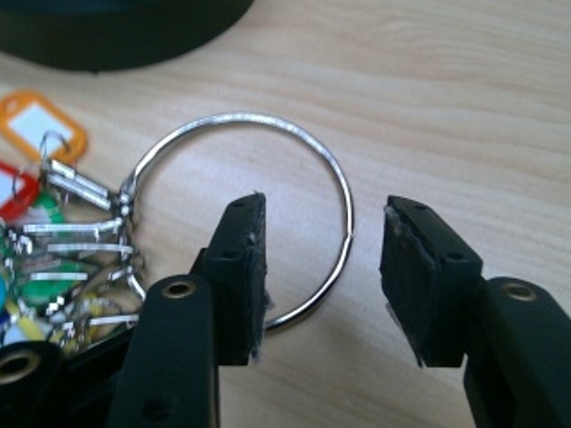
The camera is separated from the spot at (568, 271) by 137 mm.
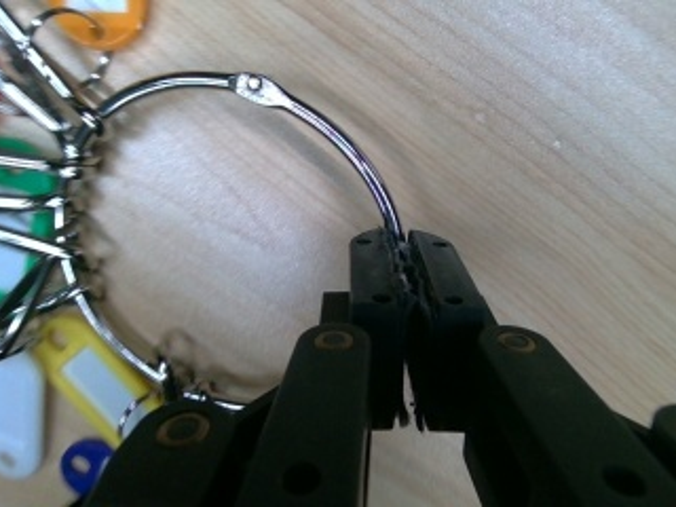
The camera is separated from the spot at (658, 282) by 118 mm.
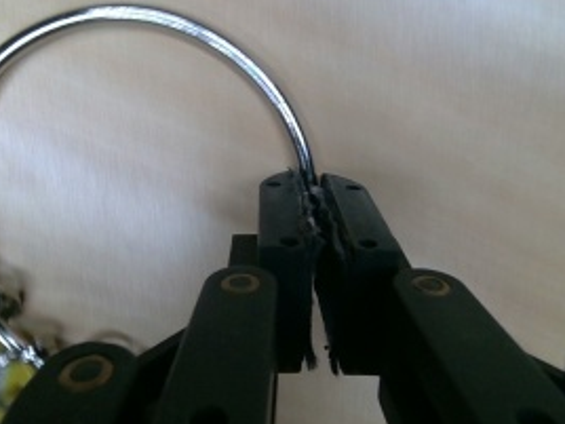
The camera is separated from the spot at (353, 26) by 100 mm.
